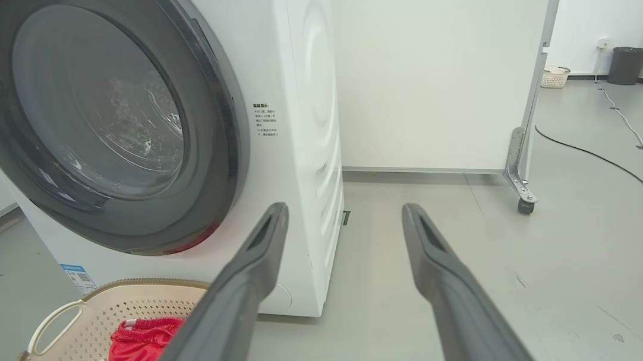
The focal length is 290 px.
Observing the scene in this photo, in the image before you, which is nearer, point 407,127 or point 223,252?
point 223,252

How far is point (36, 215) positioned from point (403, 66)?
83.9cm

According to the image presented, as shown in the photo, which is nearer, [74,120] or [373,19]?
[74,120]

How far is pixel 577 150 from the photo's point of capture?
122.8cm

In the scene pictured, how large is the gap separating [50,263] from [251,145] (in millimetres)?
907

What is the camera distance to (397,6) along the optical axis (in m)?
0.63

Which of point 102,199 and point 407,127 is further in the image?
point 407,127

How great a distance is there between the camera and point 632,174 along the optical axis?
1.03 m

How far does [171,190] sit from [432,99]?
2.018ft

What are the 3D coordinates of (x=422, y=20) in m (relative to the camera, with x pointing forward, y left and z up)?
(0.628, -0.216, 0.348)

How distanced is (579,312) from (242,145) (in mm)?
737

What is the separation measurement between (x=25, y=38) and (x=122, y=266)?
0.44 meters

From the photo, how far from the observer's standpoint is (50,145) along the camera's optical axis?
1.570 feet

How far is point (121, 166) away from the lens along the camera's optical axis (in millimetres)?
522

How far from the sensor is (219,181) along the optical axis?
40.2 cm

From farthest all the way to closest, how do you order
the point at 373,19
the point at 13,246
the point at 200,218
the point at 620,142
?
the point at 620,142, the point at 13,246, the point at 373,19, the point at 200,218

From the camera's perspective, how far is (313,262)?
0.53 m

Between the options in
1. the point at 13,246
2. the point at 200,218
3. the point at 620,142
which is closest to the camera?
the point at 200,218

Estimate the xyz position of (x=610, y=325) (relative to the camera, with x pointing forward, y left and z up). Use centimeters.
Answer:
(53.6, -57.1, -28.7)

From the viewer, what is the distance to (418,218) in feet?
0.32

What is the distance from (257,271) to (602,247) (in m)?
1.00

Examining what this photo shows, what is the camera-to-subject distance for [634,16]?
79.65 inches

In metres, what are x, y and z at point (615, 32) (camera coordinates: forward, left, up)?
(2.099, -2.269, 1.143)
